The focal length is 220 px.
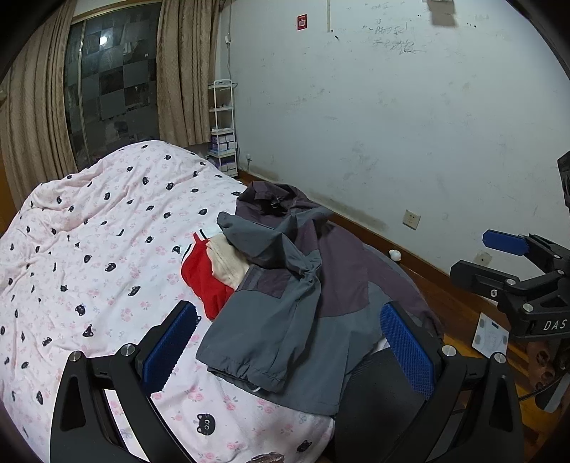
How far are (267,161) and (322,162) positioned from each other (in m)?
0.602

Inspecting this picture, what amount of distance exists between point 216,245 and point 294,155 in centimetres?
130.8

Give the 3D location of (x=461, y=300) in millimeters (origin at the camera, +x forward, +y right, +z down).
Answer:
(894, 979, 332)

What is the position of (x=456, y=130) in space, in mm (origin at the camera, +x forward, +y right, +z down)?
(659, 764, -489)

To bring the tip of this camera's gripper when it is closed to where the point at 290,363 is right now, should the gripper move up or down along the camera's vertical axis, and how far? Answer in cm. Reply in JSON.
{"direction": "down", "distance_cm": 11.4}

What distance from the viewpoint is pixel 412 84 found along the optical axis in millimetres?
708

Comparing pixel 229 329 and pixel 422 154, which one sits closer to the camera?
pixel 229 329

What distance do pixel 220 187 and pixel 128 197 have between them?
1.211 feet

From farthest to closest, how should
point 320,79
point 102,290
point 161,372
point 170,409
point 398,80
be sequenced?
point 320,79
point 398,80
point 102,290
point 170,409
point 161,372

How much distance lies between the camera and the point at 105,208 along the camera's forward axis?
60.4 cm

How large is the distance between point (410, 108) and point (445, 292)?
0.994m

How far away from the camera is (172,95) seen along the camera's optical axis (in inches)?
59.06

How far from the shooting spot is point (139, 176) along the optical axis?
0.690m

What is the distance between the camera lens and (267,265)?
0.335 m

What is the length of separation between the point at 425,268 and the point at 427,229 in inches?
8.71

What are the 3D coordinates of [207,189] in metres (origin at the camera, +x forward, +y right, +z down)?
(0.704, -0.268, -0.175)

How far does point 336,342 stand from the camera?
28.9 cm

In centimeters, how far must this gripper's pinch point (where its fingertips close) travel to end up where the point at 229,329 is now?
16.5

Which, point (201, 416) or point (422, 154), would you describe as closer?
point (201, 416)

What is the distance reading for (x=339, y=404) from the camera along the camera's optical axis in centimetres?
23.5

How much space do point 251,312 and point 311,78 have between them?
1.398 metres

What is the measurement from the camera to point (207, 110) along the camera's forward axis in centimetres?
172.7

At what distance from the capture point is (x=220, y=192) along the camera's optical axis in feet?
2.224

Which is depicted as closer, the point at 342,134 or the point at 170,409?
the point at 170,409

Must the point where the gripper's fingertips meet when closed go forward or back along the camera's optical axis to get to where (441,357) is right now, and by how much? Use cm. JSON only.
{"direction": "back", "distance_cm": 7.3}

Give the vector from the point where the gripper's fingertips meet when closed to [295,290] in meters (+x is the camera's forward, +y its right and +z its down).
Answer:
(0.167, 0.014, 0.035)

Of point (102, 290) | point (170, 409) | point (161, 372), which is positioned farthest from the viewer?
point (102, 290)
